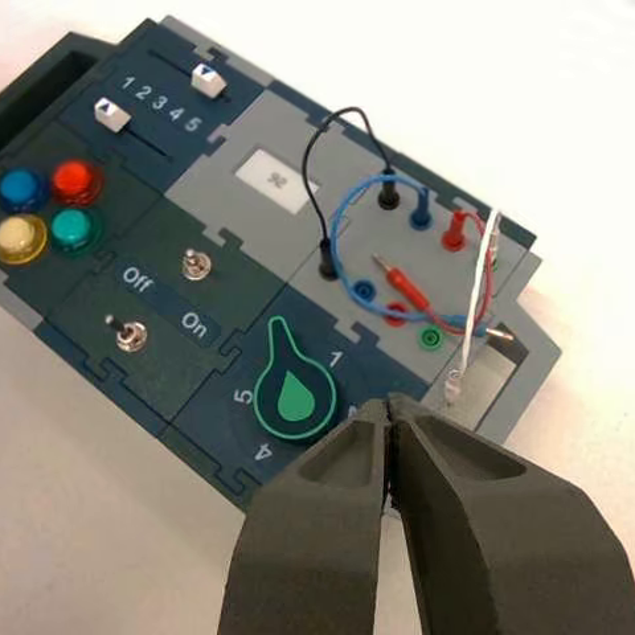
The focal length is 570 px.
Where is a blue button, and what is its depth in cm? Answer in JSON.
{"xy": [21, 192], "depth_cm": 34.4}
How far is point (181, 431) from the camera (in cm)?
30.1
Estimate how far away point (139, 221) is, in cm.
34.4
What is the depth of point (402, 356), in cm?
31.0
